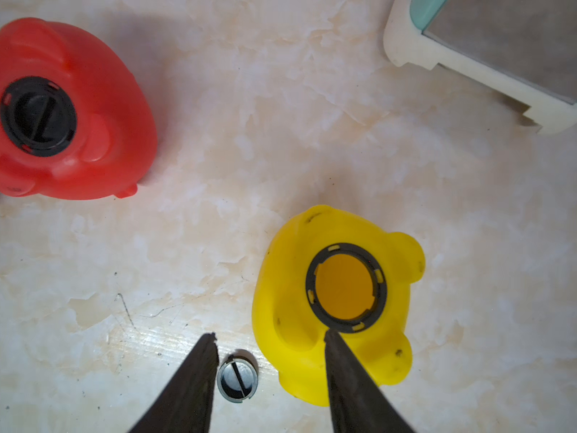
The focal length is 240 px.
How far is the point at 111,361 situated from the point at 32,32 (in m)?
0.250

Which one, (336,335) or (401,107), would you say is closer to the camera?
(336,335)

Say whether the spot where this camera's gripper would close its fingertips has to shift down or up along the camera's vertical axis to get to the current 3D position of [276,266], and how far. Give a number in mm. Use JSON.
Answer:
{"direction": "up", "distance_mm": 20}

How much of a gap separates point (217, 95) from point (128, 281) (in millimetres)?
192

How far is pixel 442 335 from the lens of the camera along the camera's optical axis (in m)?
0.245

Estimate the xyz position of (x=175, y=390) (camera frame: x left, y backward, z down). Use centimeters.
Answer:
(3.1, -6.5, 4.4)

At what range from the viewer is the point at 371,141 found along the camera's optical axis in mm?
244

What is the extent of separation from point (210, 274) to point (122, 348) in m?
0.108

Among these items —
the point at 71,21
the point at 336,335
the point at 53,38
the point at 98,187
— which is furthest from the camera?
the point at 71,21

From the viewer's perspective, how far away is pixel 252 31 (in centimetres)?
23.8

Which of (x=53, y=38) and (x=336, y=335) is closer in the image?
(x=336, y=335)

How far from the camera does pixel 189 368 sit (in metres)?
0.073

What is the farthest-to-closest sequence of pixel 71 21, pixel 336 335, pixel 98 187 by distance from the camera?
pixel 71 21 → pixel 98 187 → pixel 336 335

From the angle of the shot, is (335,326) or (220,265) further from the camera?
(220,265)

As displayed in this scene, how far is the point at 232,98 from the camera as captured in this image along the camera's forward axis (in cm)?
23.5

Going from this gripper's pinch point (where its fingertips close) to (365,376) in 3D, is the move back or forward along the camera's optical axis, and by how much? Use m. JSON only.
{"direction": "back", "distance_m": 0.021}

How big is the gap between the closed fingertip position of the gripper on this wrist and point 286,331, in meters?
0.035

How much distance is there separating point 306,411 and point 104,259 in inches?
9.32

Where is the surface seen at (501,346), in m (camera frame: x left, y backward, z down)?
(-0.198, -0.248, 0.113)

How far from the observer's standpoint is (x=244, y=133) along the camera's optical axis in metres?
0.236

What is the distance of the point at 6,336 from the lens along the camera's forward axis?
217 millimetres

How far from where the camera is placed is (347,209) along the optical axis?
0.241 meters

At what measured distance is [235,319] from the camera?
0.762 ft

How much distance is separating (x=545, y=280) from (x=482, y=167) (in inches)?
4.50

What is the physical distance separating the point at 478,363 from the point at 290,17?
36.1cm

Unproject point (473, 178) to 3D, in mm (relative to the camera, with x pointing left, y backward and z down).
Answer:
(-178, -249, -35)

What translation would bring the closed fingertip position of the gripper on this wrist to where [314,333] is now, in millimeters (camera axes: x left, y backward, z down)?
(-21, -40, 12)
